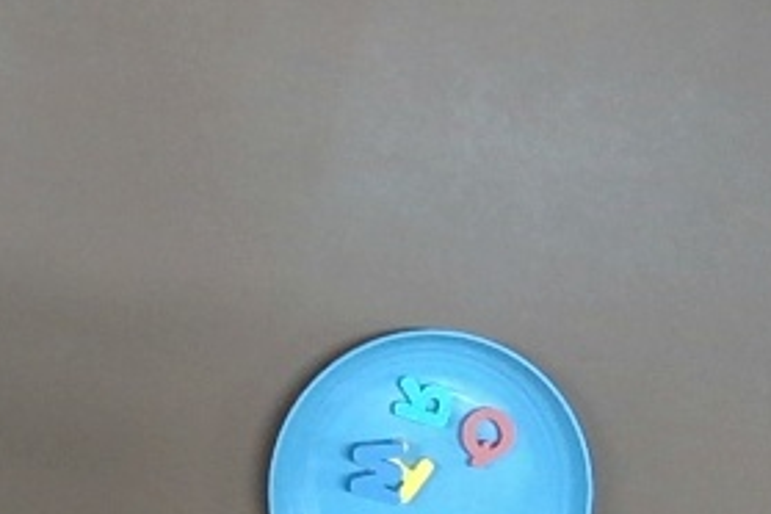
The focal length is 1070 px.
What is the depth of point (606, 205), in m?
0.68
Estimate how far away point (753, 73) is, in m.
0.68
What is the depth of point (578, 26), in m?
0.68
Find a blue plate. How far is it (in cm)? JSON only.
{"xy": [426, 440], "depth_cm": 66.7}
